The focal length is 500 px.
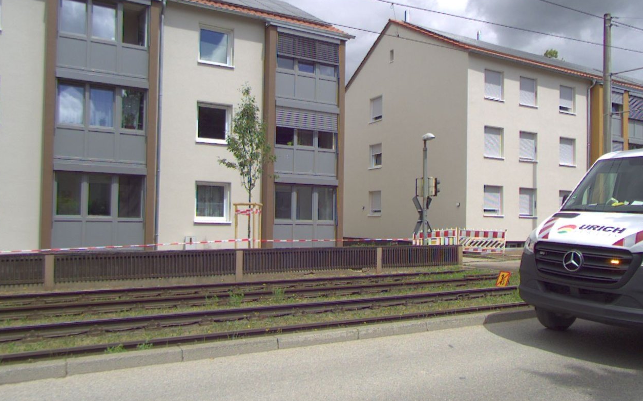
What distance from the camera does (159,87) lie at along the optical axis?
16.5 m

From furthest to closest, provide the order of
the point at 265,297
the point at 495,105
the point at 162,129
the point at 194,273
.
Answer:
the point at 495,105 > the point at 162,129 > the point at 194,273 > the point at 265,297

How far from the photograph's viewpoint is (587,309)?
198 inches

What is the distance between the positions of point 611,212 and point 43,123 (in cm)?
1445

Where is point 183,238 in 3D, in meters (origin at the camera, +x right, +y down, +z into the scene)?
(-4.57, 1.20, 16.52)

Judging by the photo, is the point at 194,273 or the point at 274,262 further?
the point at 274,262

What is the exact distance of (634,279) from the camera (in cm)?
486

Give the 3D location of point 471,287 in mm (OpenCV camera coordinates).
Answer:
(2983, 1670, 10070)

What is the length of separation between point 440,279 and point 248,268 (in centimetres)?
450

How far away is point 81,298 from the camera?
9.11 metres

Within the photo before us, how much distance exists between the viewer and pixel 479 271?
12787 mm

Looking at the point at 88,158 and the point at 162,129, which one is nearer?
the point at 88,158

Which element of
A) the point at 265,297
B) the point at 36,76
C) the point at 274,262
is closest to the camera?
the point at 265,297

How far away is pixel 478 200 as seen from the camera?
2339 centimetres

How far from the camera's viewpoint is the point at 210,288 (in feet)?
34.3

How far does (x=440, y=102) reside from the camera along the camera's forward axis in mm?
24465

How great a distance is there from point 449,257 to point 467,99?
10396mm

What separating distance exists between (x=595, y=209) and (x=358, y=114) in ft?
83.6

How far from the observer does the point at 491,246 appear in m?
20.9

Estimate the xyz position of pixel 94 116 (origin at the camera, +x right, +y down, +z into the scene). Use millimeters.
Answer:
(-6961, -2455, 15332)

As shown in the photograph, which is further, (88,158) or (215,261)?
(88,158)

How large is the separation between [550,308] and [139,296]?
6319mm

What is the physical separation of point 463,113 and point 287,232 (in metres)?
10.4
